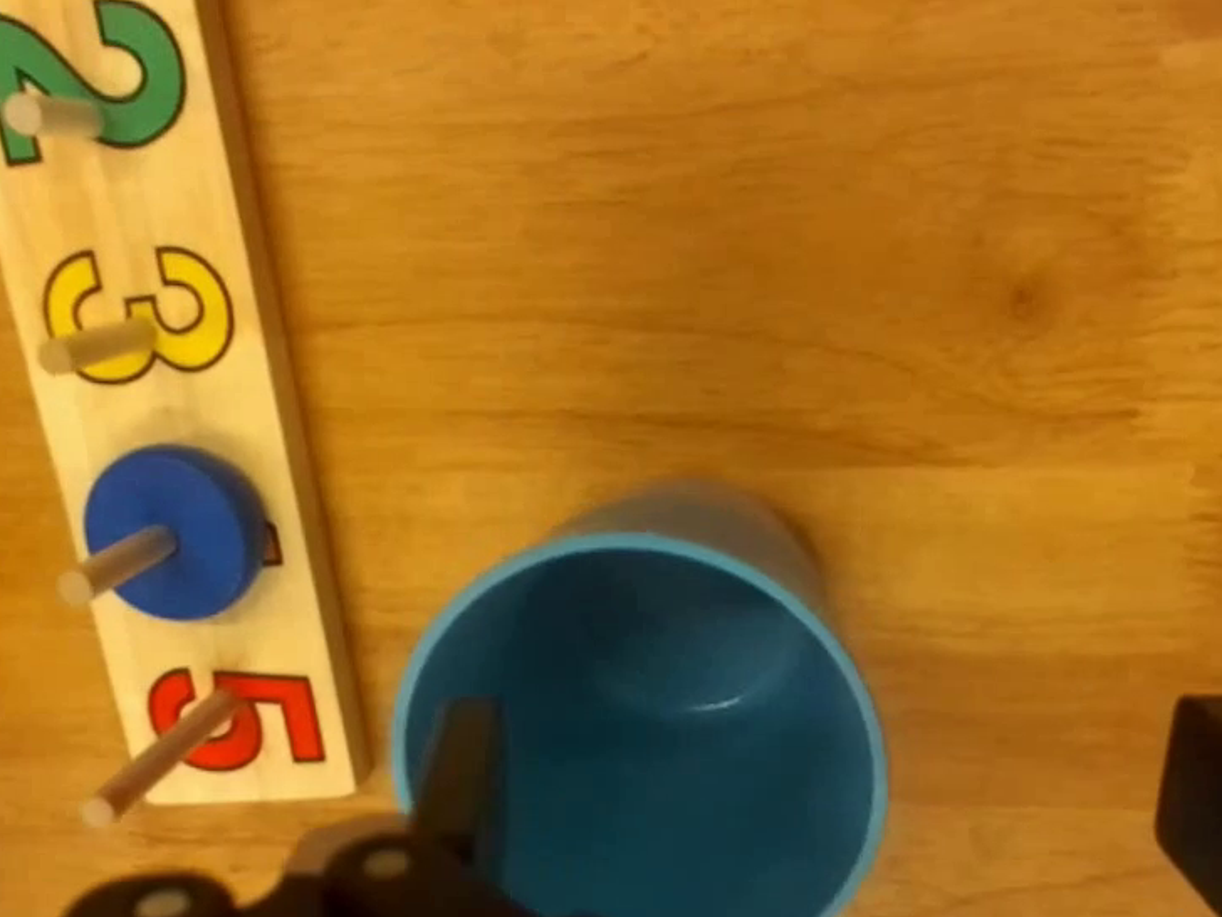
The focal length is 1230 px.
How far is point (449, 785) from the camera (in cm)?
13.0
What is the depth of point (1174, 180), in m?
0.228
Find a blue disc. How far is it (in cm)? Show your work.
Position in the image: (192, 533)
Opposite edges: (128, 453), (229, 608)
Span in the image = √((229 − 128)² + (608 − 453)²) = 185 px
True span ≈ 3.8 cm
Depth = focal length × true span ÷ span in the image = 1230 × 3.8 ÷ 185 = 25.3 cm
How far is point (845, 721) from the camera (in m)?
0.213
